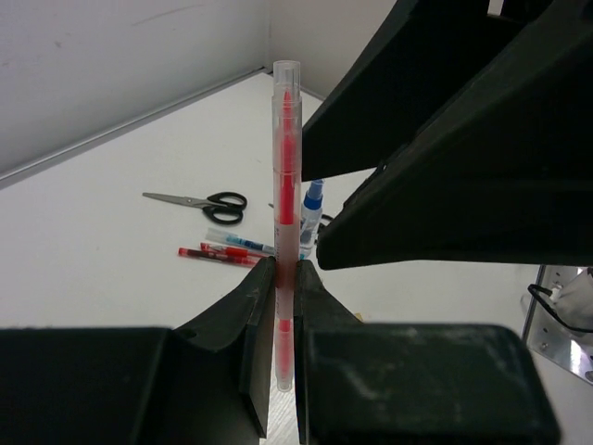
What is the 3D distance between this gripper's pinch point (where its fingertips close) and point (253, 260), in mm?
347

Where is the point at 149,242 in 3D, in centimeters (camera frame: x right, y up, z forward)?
(-20.2, -2.1, 48.8)

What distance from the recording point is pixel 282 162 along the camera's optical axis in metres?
0.118

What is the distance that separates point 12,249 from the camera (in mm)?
449

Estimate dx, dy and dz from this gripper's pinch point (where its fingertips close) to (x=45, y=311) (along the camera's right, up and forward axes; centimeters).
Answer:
(-27.9, -7.9, 25.4)

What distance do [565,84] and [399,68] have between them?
0.200 ft

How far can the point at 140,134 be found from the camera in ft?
2.095

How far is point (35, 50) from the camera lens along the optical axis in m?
0.524

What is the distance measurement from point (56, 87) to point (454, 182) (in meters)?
0.679

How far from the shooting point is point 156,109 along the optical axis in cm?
73.7

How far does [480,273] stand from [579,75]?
1.745ft

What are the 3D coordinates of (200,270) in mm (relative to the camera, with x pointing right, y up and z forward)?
(-128, -56, 471)

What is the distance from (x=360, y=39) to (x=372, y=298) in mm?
579

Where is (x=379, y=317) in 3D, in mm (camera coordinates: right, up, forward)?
(103, -116, 464)

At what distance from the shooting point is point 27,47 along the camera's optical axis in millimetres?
515

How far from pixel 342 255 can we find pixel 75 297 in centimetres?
43.2

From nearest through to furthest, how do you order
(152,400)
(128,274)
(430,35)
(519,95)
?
(152,400)
(519,95)
(430,35)
(128,274)

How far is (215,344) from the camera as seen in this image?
6.5cm

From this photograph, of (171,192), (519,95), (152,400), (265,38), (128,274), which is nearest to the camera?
(152,400)

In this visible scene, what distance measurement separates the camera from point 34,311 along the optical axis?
401 mm

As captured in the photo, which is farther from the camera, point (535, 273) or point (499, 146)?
point (535, 273)

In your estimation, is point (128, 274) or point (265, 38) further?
point (265, 38)

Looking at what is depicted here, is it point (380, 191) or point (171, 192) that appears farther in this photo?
point (171, 192)

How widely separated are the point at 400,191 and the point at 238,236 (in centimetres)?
44.6

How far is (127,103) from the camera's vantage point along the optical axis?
685mm

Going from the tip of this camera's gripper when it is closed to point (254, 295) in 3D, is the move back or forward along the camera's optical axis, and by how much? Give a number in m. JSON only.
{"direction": "back", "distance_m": 0.047}

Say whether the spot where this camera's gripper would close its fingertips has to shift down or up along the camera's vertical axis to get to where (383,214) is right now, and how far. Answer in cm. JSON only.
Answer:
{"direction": "up", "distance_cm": 1.9}
